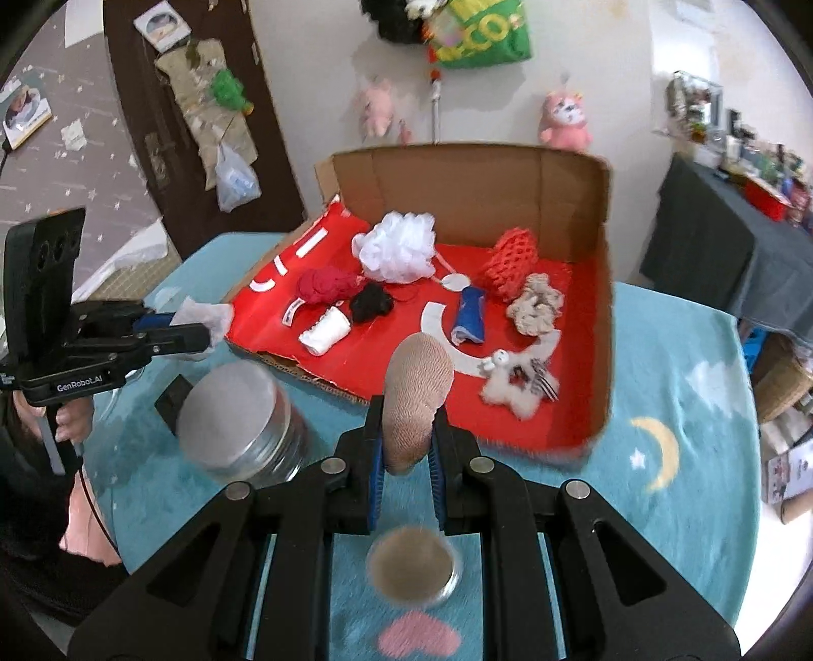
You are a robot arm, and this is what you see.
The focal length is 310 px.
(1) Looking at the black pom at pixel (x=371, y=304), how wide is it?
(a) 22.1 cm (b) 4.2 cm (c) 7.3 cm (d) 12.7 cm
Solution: b
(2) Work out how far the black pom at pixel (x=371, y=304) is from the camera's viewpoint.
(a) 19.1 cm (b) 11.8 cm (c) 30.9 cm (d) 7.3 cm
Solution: c
